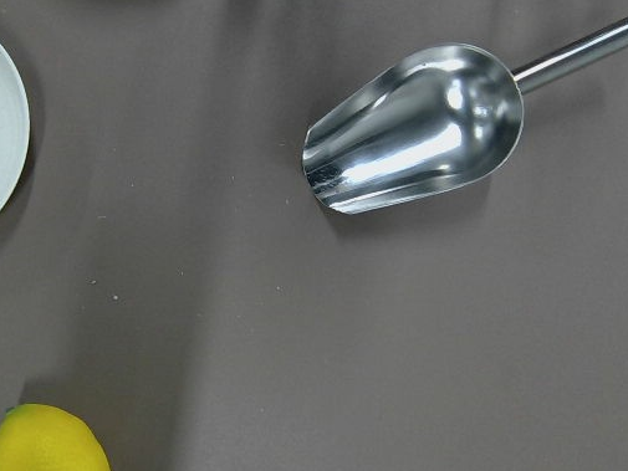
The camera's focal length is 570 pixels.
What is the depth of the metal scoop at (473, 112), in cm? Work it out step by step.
True size ≈ 9.0 cm
Edges: (453, 45), (491, 173)
Apparent size = √((491 - 453)² + (173 - 45)²) = 134 px
Depth = focal length × true size / apparent size = 570 × 9.0 / 134 = 38.3 cm
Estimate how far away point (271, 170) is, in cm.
42.3
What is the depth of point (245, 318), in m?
0.412
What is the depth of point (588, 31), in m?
0.428
